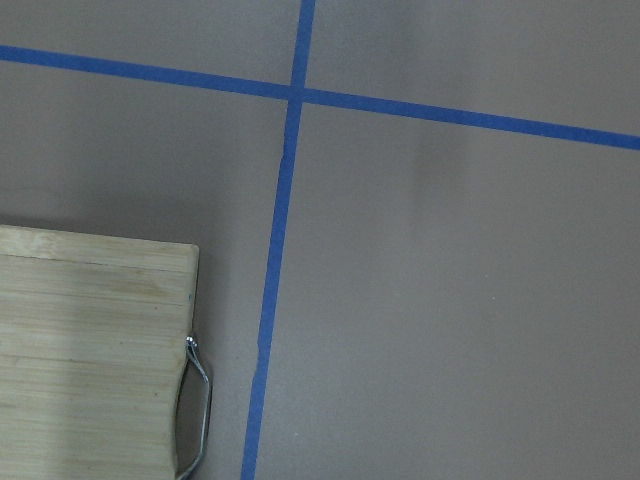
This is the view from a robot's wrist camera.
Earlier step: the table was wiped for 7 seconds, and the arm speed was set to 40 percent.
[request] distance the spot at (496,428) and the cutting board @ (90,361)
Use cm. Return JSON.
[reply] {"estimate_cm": 29.6}
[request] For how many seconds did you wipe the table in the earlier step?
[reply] I wiped the table for 7 seconds.
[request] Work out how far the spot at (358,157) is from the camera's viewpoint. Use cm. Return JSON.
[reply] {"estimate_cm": 33.3}
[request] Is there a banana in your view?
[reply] No, there is no banana in view.
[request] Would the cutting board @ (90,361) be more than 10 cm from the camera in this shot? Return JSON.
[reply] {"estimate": true}
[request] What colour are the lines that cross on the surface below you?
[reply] Blue
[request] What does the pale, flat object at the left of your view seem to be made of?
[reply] Wood or bamboo
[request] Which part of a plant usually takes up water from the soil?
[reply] The roots
